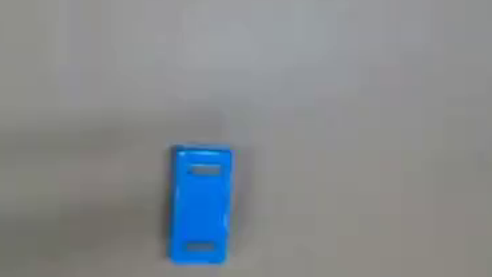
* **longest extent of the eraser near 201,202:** 11.0 centimeters
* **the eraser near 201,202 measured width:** 5.7 centimeters
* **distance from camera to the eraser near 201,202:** 47.4 centimeters
